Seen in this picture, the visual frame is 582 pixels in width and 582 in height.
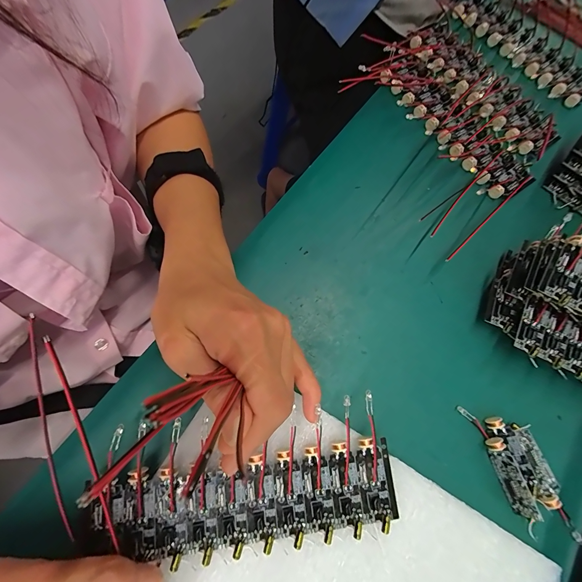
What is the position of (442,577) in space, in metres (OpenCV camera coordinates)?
(0.082, 0.155, 0.158)

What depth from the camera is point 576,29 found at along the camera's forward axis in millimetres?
302

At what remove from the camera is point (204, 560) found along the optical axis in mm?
148

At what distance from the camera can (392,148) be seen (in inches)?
10.08

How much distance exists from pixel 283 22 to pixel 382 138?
0.486 m

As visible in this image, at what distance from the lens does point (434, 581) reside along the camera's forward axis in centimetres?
15.8

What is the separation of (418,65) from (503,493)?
342 mm

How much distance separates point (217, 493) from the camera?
0.519 ft

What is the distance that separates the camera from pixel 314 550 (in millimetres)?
156

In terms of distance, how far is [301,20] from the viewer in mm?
512

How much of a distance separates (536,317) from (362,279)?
0.114 meters

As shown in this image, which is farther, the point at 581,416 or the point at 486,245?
the point at 486,245

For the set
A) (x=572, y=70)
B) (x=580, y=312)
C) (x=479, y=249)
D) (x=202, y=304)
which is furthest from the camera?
(x=572, y=70)

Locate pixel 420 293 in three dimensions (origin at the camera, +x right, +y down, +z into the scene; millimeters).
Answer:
(96, 2, 218)

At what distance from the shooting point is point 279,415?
0.386 ft

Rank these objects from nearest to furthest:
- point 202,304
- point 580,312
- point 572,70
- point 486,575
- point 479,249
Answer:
point 202,304 < point 486,575 < point 580,312 < point 479,249 < point 572,70

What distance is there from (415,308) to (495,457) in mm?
103

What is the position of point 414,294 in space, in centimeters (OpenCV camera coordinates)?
(9.1, 0.2, 21.8)

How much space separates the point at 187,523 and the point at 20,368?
0.770 feet

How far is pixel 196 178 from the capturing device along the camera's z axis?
22.6cm

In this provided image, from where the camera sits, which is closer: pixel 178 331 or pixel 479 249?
pixel 178 331

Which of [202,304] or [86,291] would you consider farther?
[86,291]

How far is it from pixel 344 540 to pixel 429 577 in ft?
0.164
